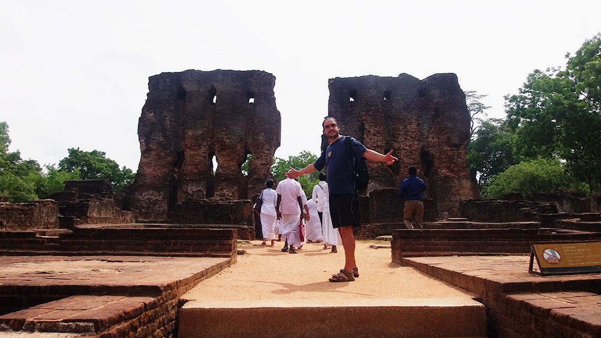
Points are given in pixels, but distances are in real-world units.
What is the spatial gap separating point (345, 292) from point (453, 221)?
9.36 m

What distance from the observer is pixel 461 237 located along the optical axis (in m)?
5.60

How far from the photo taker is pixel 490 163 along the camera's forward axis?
3928 cm

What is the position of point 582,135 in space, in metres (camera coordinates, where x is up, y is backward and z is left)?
(1.57, -19.59, -13.10)

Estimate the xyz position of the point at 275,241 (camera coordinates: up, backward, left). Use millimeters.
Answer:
(-2070, -12055, 703)

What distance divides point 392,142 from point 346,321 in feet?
75.6

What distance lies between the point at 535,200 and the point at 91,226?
18.1m

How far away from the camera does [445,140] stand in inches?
987

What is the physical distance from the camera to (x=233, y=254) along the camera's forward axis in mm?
5652

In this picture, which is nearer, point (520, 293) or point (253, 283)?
point (520, 293)

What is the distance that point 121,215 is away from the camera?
1769cm

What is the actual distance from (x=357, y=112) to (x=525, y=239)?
64.4ft

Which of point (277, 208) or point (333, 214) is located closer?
point (333, 214)

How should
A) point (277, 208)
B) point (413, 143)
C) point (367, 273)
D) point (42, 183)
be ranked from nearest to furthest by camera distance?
point (367, 273)
point (277, 208)
point (413, 143)
point (42, 183)

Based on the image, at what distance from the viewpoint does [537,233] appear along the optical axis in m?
5.89

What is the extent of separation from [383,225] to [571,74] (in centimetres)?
1634

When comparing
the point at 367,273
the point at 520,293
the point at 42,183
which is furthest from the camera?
the point at 42,183

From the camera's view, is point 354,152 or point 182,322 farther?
point 354,152

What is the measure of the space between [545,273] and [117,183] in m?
50.6

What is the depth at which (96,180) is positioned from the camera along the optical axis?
26.0m

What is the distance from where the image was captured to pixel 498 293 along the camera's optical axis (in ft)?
9.40

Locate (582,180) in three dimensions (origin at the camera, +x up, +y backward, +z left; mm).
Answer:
(-556, -21109, -14114)

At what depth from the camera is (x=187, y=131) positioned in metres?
24.7
